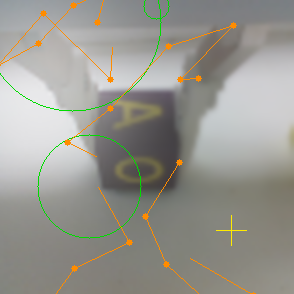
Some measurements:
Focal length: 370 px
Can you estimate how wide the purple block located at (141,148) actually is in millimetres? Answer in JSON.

{"result_mm": 34}

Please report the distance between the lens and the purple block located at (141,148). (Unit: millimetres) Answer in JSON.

{"result_mm": 158}

